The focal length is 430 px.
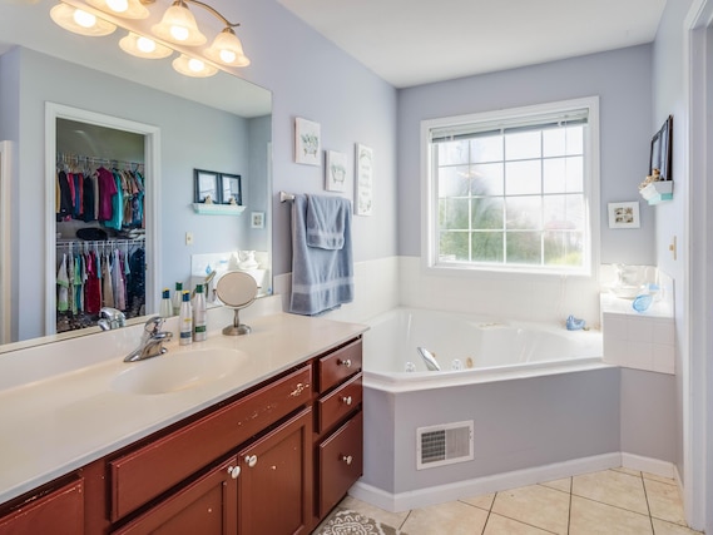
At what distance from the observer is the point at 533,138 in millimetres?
3124

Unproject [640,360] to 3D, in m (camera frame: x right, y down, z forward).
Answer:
(1.45, 0.47, 2.16)

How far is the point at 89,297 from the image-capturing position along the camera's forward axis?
145 centimetres

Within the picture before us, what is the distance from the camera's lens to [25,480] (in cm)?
78

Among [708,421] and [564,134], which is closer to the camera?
[708,421]

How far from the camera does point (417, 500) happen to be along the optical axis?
76.7 inches

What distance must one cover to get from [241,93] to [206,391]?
1.43 metres

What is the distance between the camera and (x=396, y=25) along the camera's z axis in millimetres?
2443

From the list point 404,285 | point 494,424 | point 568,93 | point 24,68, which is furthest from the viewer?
point 404,285

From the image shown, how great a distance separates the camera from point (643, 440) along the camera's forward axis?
2184 millimetres

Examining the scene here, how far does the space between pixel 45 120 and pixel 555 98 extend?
9.55 ft

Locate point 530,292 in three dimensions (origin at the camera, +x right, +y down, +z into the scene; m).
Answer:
(1.26, 0.18, 3.07)

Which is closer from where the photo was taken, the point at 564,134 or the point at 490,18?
the point at 490,18

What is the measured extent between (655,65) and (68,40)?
117 inches

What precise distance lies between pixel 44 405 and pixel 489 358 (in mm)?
2509

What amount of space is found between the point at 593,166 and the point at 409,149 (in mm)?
1356

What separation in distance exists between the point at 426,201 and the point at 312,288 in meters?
1.53

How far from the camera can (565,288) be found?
9.69 ft

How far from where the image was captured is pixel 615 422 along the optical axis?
221 cm

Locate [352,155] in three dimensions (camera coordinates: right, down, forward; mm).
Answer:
(-23, -749, 2888)

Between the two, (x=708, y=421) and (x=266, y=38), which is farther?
(x=266, y=38)

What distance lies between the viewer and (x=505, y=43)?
2650mm

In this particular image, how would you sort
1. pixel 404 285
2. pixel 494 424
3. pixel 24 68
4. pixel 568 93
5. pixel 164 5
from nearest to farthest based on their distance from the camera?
pixel 24 68 < pixel 164 5 < pixel 494 424 < pixel 568 93 < pixel 404 285
